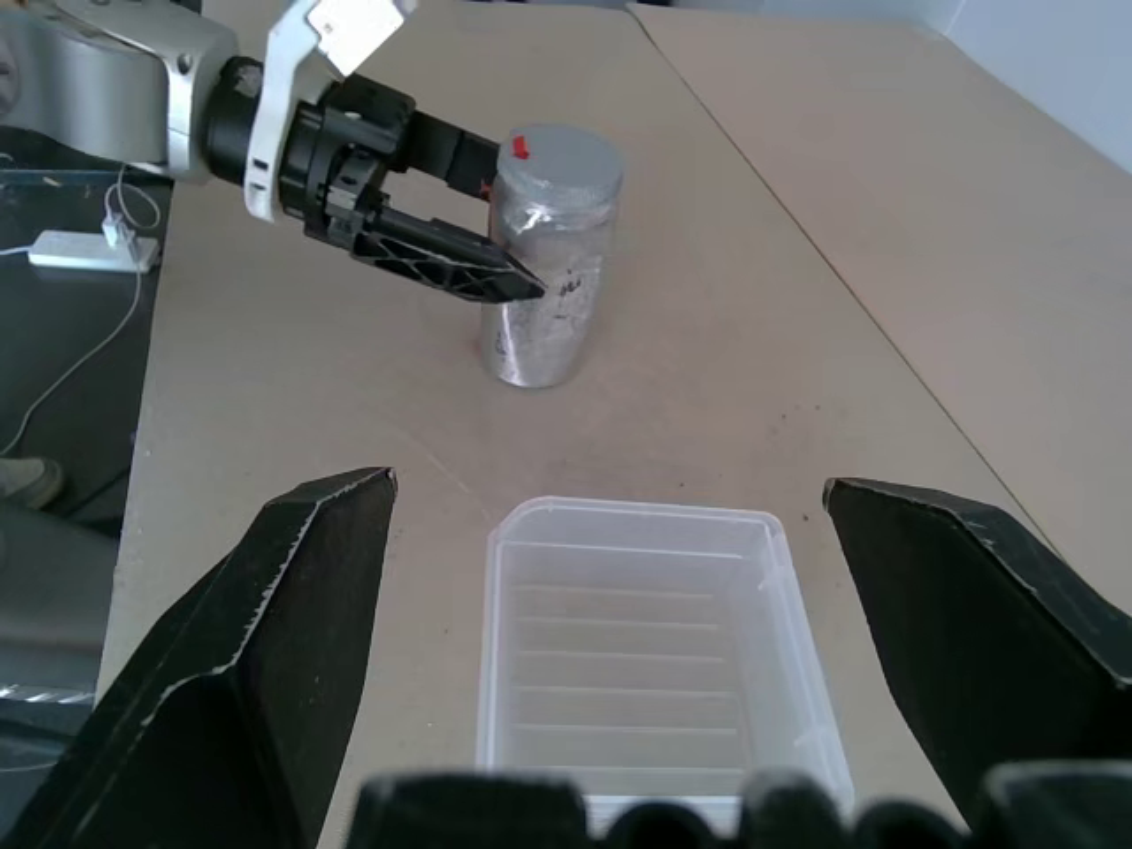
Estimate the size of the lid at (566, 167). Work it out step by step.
Real span ≈ 4.8 cm
Edges: (498, 159), (621, 174)
Span in the image = √((621 - 498)² + (174 - 159)²) = 124 px
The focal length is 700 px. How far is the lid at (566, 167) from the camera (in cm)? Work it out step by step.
Distance = focal length × real span / span in the image = 700 × 4.8 / 124 = 27.1 cm
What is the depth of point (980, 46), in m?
0.749
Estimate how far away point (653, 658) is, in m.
0.259
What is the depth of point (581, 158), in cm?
27.2
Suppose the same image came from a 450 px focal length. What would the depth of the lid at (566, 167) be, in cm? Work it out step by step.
Distance = focal length × real span / span in the image = 450 × 4.8 / 124 = 17.4 cm
